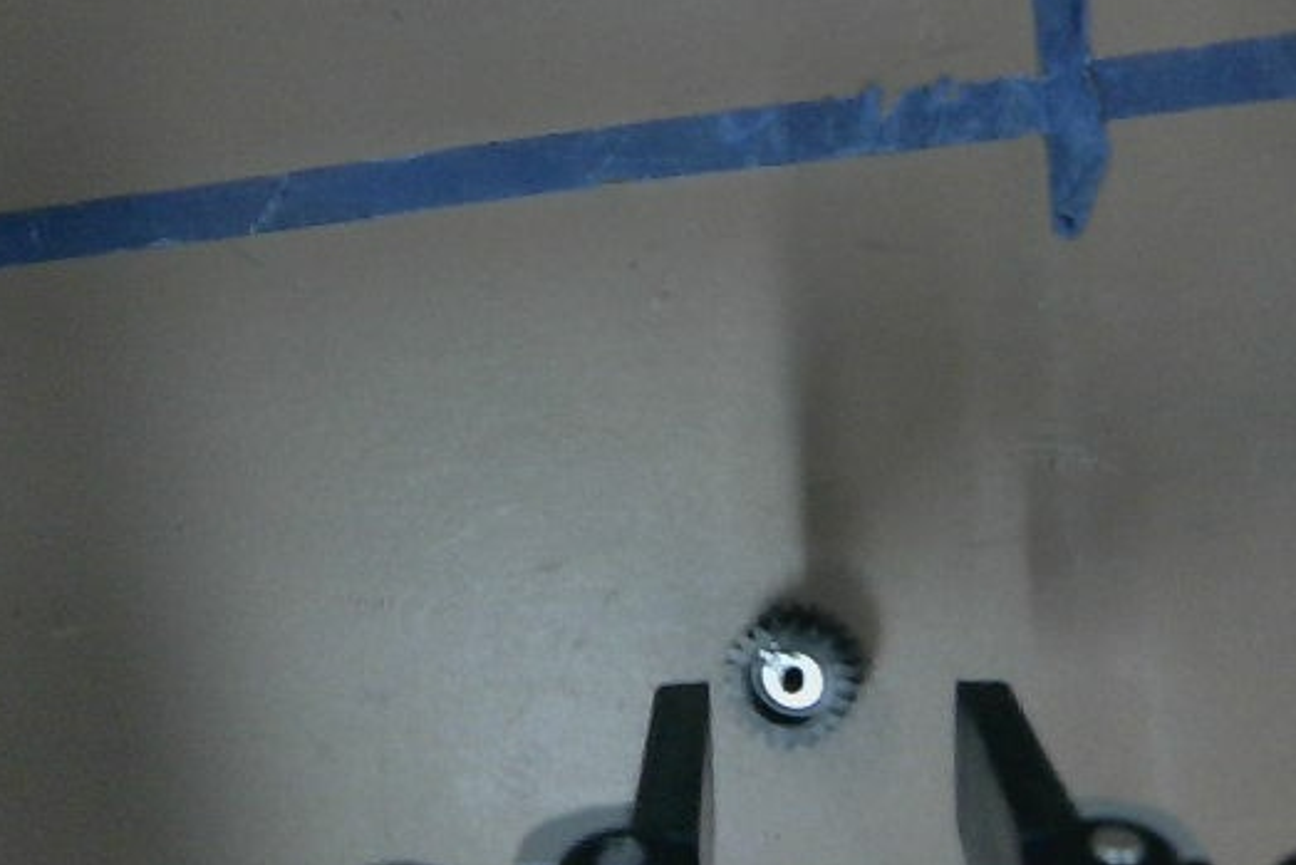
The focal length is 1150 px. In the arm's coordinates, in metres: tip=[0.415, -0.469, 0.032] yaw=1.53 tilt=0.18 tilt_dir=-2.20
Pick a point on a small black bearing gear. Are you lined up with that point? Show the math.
Small black bearing gear: pixel (791, 677)
Spot straight below the gripper: (848, 690)
Offset right in the picture: about -0.009 m
Offset up in the picture: about 0.002 m
Picture right, in the arm's axes = (cos(yaw), sin(yaw)) = (cos(1.53), sin(1.53)) = (0.041, 0.999)
Picture up, in the arm's axes = (-sin(yaw), cos(yaw)) = (-0.999, 0.041)
Move = offset right * picture right + offset up * picture up = -0.009 * (0.041, 0.999) + 0.002 * (-0.999, 0.041) = (-0.002, -0.009) m
New position = tip + move = (0.415, -0.469) + (-0.002, -0.009) = (0.413, -0.478) m
Distance to move = sqrt((-0.002)^2 + (-0.009)^2) = 0.009 m
Lined up (within 0.02 m)? 0.009 < 0.02, so yes
